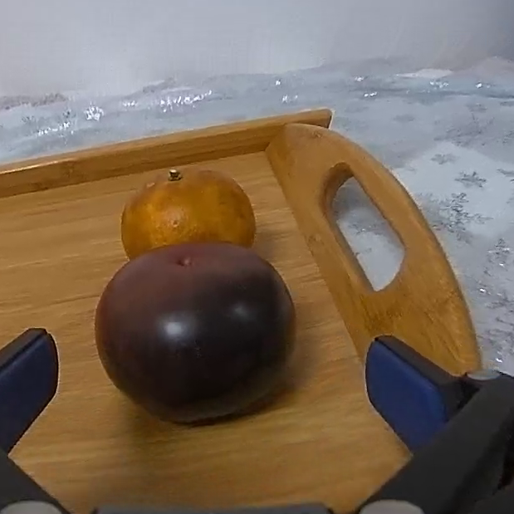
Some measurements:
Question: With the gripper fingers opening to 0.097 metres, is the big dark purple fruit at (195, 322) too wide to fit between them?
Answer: No

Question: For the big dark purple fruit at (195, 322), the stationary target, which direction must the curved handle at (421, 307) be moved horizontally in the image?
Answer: left

